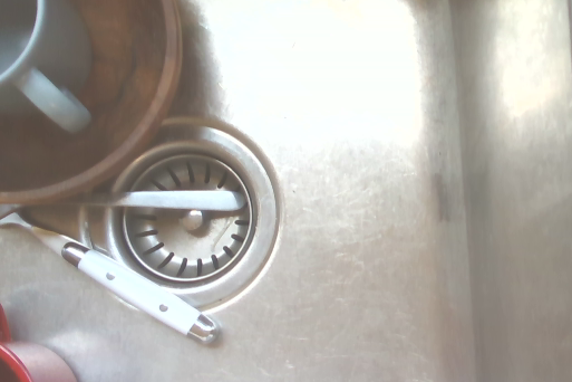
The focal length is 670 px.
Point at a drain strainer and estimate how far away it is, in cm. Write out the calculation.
Location: (182, 246)
Opposite edges: (123, 217), (252, 217)
Span in pixels = 252 - 123 = 129 px
Physical span ≈ 7.7 cm
Depth = focal length · physical span / span in pixels = 670 · 7.7 / 129 = 40.0 cm
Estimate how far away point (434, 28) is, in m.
0.42
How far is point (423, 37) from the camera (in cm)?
42.2
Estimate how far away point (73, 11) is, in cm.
37.8
